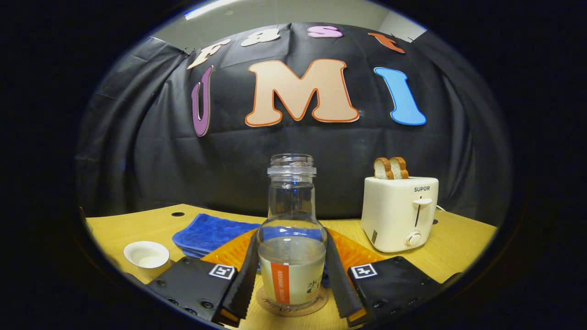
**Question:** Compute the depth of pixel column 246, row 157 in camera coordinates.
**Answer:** Close to 46.6 centimetres.

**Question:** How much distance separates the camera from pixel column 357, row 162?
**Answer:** Roughly 40.3 centimetres from the viewpoint.

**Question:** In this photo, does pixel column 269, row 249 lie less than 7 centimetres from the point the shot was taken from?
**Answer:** No.

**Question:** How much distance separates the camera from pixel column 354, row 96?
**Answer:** 38.8 centimetres or so.

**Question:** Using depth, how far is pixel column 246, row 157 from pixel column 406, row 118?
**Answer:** About 56.4 centimetres apart.

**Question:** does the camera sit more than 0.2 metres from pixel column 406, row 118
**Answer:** Yes.

